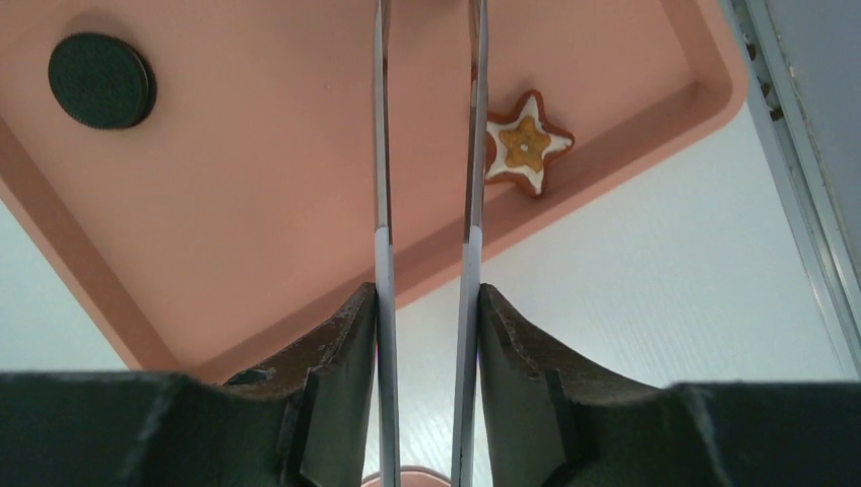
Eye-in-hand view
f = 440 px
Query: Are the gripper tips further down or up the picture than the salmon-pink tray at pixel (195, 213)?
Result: down
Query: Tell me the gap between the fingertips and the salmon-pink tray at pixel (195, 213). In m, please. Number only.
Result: 0.159
